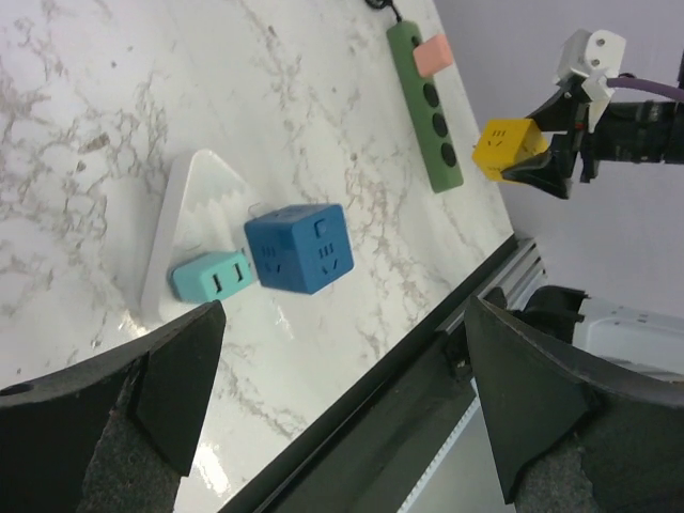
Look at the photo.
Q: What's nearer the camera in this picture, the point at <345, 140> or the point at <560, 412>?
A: point at <560, 412>
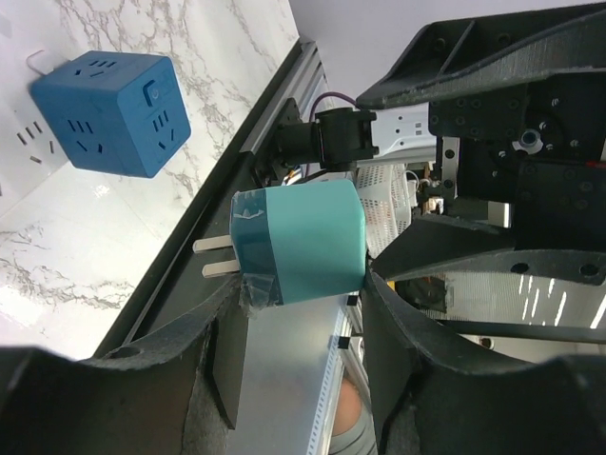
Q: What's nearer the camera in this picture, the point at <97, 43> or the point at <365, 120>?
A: point at <97, 43>
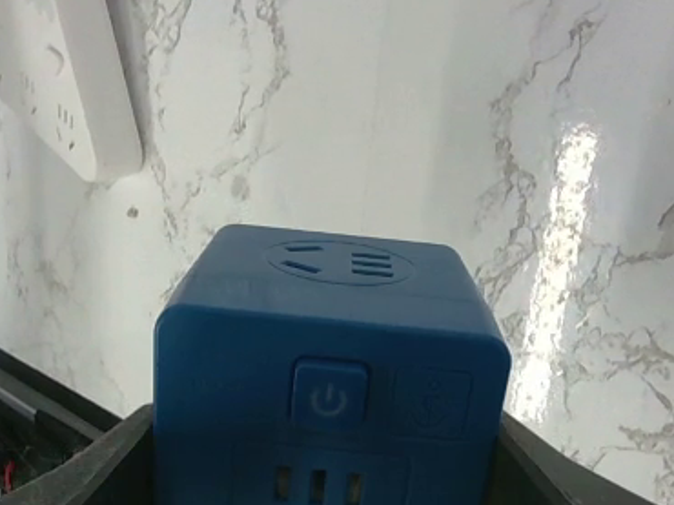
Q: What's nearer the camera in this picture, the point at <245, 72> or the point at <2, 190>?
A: point at <245, 72>
